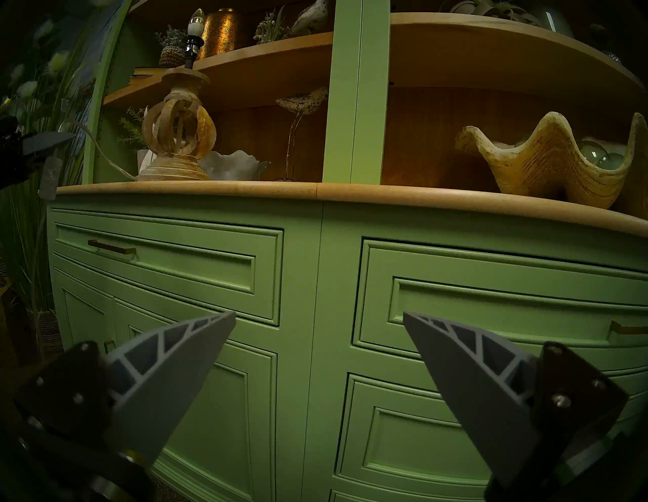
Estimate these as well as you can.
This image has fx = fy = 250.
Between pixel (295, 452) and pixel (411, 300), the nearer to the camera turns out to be pixel (411, 300).
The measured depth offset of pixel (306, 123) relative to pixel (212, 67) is 20 cm.
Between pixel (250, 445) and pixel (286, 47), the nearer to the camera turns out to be pixel (250, 445).
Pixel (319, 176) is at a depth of 72 cm.
